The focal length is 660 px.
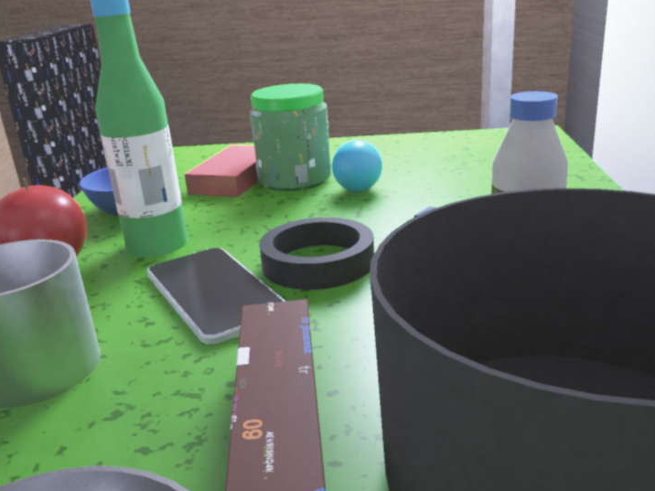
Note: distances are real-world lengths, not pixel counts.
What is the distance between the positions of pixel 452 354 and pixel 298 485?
0.100 m

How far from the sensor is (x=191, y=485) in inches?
13.46

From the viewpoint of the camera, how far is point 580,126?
1.686 m

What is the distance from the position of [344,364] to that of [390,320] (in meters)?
0.178

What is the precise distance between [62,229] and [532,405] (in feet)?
1.535

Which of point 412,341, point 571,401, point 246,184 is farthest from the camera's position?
point 246,184

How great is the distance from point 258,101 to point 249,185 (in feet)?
0.337

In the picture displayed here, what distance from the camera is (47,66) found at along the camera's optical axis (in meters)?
2.349

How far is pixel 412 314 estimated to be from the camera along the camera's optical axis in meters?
0.368

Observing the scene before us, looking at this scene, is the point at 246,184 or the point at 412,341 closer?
the point at 412,341

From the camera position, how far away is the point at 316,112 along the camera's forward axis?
73.3 centimetres

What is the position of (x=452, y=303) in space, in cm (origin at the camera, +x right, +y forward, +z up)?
(7.4, 39.2, -3.4)

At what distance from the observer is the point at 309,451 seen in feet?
0.993

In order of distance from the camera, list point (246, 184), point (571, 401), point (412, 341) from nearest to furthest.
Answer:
point (571, 401)
point (412, 341)
point (246, 184)

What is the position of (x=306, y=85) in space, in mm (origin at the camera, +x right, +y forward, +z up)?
(-25, 776, 188)

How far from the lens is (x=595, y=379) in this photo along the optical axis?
0.394 meters

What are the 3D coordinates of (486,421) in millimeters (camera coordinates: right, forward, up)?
(56, 232, -62)

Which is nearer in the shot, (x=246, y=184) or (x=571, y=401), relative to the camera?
(x=571, y=401)

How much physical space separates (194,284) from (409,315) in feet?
0.764

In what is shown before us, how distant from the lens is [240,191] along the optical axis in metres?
0.758

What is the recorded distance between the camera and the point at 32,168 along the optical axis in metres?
2.464

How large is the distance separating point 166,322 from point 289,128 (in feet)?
0.994
